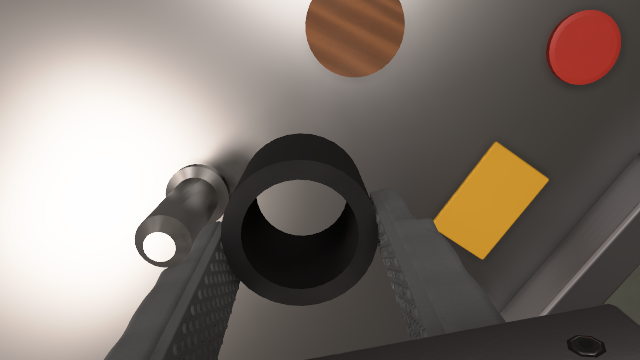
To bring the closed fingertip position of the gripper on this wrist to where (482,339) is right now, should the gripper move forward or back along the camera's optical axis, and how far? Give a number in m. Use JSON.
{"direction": "back", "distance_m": 0.115}

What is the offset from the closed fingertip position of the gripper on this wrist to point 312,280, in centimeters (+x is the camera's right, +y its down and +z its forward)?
(0.3, 1.7, -1.1)

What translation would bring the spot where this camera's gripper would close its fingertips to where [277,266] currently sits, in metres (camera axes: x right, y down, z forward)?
(-0.011, 0.013, -0.003)

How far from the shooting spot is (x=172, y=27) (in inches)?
13.76

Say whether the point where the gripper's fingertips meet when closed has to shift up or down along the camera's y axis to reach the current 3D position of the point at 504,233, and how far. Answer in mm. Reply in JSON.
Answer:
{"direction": "down", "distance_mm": 25}

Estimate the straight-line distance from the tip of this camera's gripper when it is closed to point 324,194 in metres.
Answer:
0.205

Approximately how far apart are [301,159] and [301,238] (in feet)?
0.219

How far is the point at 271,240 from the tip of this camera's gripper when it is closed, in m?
0.022

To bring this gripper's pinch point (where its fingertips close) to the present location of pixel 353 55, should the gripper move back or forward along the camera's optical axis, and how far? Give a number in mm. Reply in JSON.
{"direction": "forward", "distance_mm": 170}

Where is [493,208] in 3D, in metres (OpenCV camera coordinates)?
(0.149, 0.024, 0.392)

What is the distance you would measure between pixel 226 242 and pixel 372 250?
0.052m

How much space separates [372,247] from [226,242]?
52mm

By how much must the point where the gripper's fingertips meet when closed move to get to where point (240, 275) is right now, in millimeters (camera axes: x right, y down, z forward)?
(-23, 13, -18)

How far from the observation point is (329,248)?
194 millimetres

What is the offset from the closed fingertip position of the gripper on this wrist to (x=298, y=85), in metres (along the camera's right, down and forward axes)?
(-0.011, -0.097, 0.179)

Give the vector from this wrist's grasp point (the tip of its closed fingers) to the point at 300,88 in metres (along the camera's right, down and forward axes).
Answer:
(-0.009, -0.094, 0.180)

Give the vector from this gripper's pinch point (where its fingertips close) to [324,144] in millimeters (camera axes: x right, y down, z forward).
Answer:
(8, -36, 4)

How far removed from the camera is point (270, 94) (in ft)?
1.198

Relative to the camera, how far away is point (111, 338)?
423 mm

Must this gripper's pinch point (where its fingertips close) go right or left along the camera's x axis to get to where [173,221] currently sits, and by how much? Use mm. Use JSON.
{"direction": "left", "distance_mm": 85}
